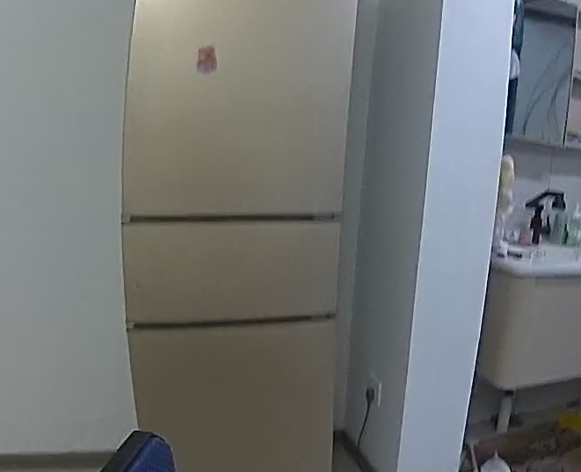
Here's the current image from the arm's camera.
the surface at [434, 308] vs the surface at [234, 107], which is further away
the surface at [434, 308]
What's the z-distance of the surface at [265, 265] from the camera?
127 cm
Could you check if the surface at [96, 80] is closer to the camera than 80 cm? Answer yes or no.
no
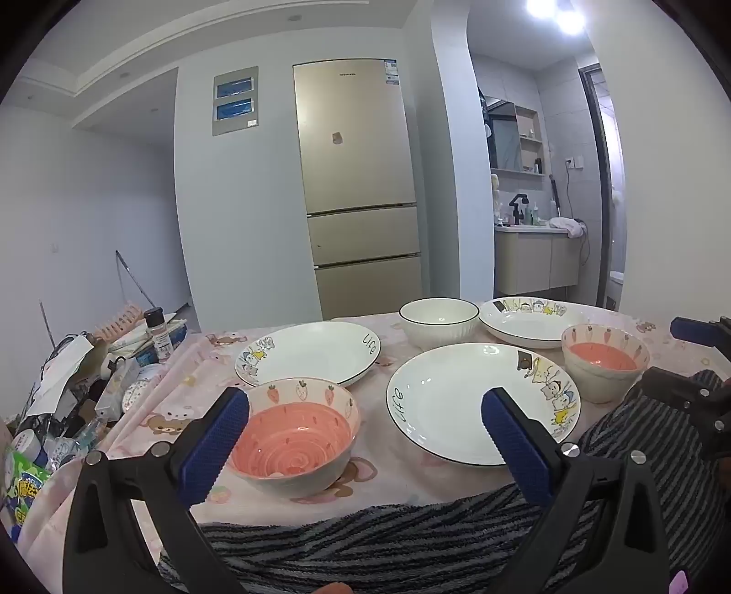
the surface at [131, 331] vs the surface at [537, 451], which is further away
the surface at [131, 331]
What's the z-distance of the surface at [196, 148] from the camera?
141 cm
Could you check if the surface at [390, 221] is closer to the camera than 260 cm? Answer yes or no.
yes
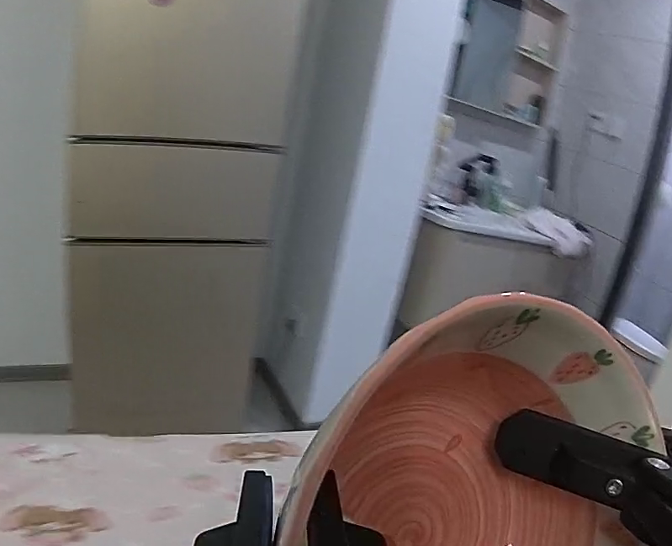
the surface at [622, 497] vs the surface at [529, 228], which is further away
the surface at [529, 228]
What's the z-distance of the surface at [233, 189] from the camera?
125 cm
Could you check if the surface at [518, 55] is closer to the camera than 500 cm? Answer yes or no.
yes
